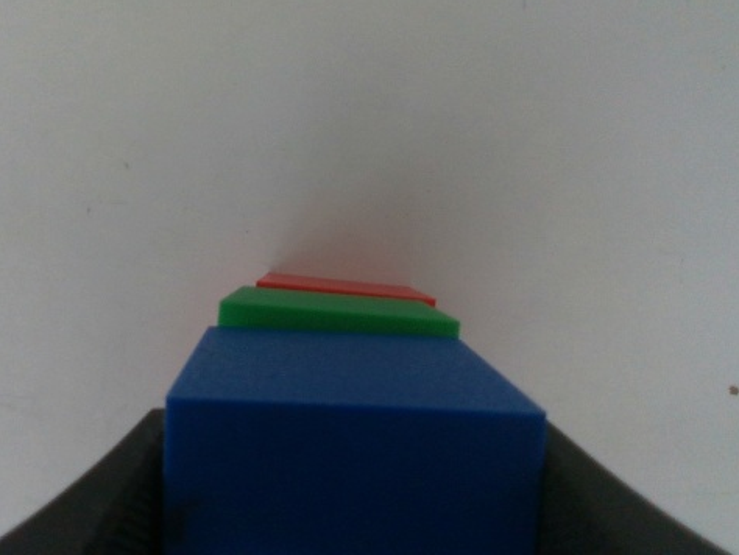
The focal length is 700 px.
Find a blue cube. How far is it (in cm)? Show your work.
Location: (354, 440)
Opposite edges: (166, 441), (544, 441)
Size in pixels = 544 - 166 = 378 px
Real size ≈ 5.4 cm
Distance from the camera = focal length * real size / size in pixels = 700 * 5.4 / 378 = 10.0 cm
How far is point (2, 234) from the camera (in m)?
0.240
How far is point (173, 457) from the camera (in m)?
0.098
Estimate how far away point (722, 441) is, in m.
0.240
